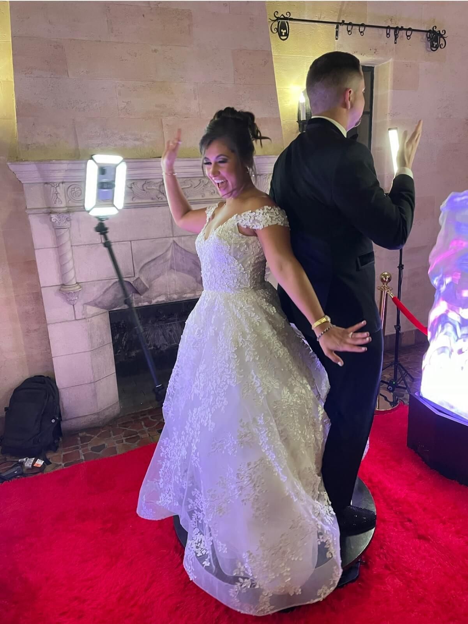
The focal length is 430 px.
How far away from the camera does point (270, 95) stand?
3.25 meters

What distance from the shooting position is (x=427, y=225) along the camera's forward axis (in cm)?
430

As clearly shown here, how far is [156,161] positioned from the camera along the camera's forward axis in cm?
295

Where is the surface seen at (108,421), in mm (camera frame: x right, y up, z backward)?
(-954, -826, -3281)

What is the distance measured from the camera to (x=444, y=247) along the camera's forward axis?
2146mm

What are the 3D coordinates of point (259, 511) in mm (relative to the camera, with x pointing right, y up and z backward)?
(91, -705, -1530)

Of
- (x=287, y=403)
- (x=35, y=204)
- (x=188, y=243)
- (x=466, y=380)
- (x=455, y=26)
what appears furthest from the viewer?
(x=455, y=26)

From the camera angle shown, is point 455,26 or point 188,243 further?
point 455,26

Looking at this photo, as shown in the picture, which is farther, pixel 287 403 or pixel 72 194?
pixel 72 194

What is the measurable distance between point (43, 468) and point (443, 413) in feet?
7.82

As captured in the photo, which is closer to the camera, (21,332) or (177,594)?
(177,594)

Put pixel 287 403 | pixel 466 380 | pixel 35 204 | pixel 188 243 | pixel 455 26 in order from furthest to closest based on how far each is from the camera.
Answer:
1. pixel 455 26
2. pixel 188 243
3. pixel 35 204
4. pixel 466 380
5. pixel 287 403

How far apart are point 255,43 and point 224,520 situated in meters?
3.16

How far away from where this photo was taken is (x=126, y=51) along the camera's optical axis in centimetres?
286

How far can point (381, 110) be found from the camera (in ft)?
12.8

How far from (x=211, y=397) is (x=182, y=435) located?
0.98 ft

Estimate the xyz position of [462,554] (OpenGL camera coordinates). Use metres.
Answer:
(0.98, -1.04, -1.86)

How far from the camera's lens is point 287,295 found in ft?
5.74

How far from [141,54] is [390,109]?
2236 millimetres

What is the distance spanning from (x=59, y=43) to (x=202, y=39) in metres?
0.96

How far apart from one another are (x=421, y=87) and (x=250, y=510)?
4.02m

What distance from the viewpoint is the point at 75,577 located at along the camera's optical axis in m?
1.85

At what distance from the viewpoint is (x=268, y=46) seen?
3211 mm
